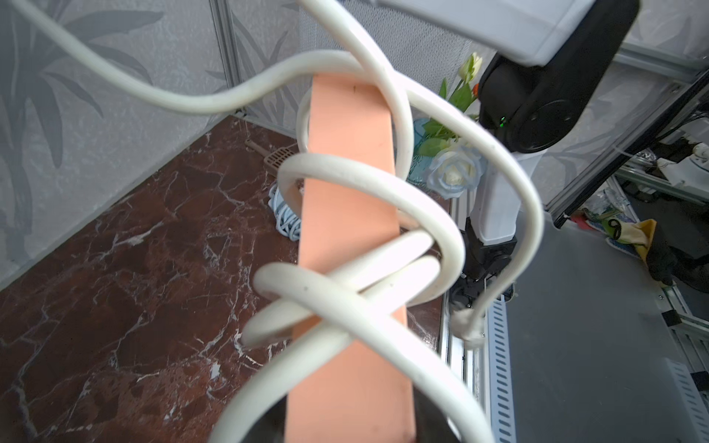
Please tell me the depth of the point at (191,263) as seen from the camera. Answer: 47.3 centimetres
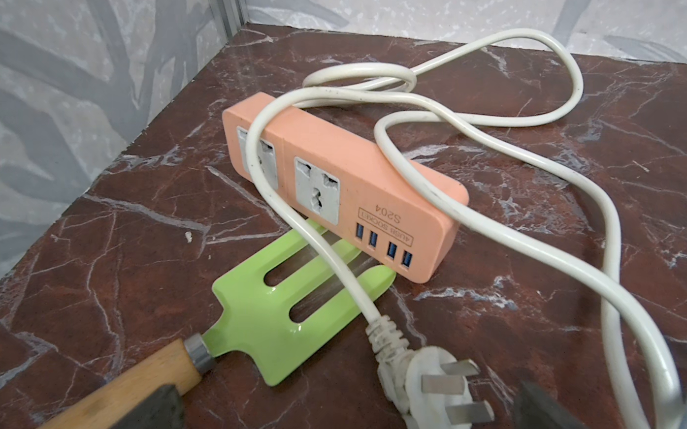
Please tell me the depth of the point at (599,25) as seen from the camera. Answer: 34.6 centimetres
